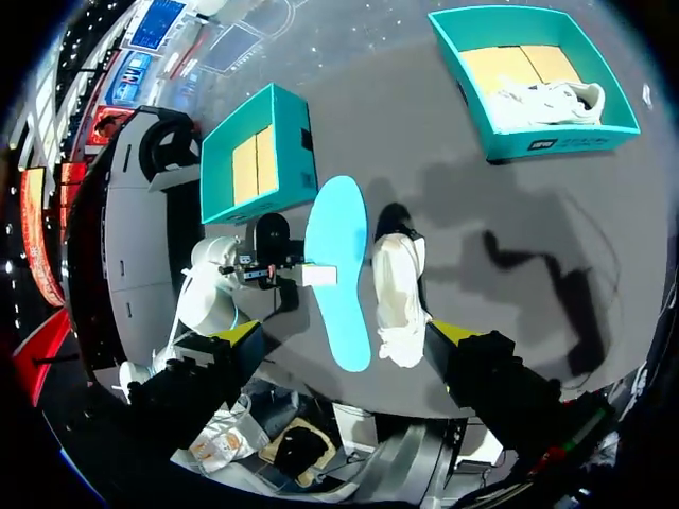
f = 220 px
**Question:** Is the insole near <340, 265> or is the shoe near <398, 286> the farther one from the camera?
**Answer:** shoe

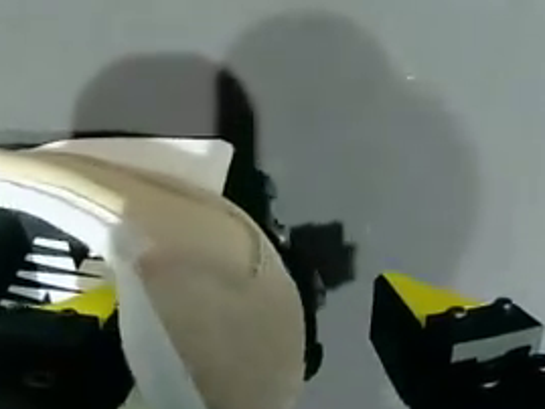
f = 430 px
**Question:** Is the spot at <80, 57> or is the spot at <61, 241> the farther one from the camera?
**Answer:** spot at <80, 57>

